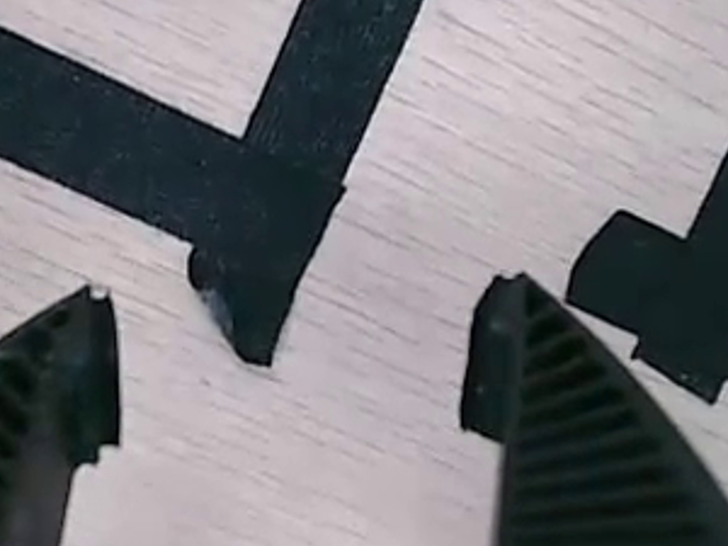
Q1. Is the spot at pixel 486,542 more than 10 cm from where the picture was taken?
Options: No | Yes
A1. Yes

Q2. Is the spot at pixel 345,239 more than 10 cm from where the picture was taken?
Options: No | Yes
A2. Yes

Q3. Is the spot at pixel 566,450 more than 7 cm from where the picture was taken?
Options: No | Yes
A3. Yes

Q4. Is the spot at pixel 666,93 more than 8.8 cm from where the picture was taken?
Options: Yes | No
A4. Yes

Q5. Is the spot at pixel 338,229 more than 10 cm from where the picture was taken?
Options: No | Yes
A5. Yes

